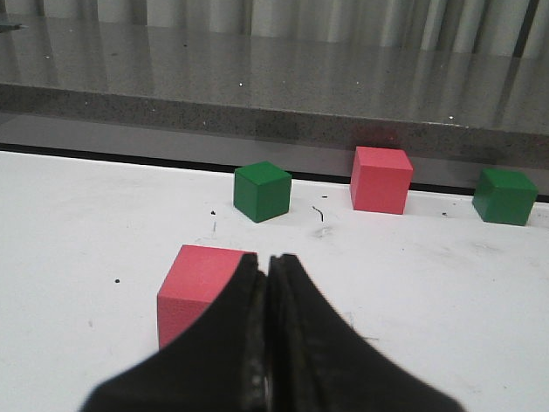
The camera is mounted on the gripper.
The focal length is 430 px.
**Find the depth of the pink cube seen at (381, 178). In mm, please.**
approximately 498 millimeters

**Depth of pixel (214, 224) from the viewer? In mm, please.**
approximately 476 millimeters

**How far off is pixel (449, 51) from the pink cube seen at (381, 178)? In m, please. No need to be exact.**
approximately 0.73 meters

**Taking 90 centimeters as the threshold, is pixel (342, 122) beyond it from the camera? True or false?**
false

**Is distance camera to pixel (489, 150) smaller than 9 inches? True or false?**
false

